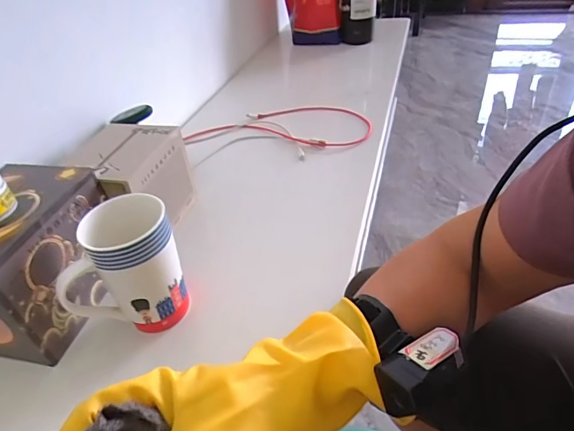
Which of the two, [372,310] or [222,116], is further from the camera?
[222,116]

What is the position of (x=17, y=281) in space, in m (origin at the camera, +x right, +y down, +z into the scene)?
(-0.257, 0.062, 0.377)

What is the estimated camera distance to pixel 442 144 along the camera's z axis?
1535 millimetres

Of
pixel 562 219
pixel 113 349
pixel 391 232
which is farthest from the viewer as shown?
pixel 391 232

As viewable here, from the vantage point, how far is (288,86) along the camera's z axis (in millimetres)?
1164

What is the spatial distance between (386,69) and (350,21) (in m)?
0.18

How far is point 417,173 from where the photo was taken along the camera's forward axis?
135.7 centimetres

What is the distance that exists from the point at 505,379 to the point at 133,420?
315 mm

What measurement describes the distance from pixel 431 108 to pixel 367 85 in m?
0.69

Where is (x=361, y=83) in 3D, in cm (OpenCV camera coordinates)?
(22.8, -40.4, 121.2)

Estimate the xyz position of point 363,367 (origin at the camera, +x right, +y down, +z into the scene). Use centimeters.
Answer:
(5.1, 10.0, 26.9)

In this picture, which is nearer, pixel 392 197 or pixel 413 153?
pixel 392 197

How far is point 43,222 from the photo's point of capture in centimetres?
40.6

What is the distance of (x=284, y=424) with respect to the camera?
242 mm

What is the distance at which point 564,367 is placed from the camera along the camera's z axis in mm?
353

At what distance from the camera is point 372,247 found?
109.5 centimetres

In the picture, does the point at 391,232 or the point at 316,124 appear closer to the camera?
the point at 316,124

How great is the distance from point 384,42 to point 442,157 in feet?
1.51

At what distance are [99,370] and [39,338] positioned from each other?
7.9cm

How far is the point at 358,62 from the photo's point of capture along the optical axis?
3.972 feet

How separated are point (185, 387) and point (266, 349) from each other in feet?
0.20

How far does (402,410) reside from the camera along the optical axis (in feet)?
0.83

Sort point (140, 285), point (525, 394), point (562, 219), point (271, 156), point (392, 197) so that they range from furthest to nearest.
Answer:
point (392, 197) > point (271, 156) > point (140, 285) > point (525, 394) > point (562, 219)
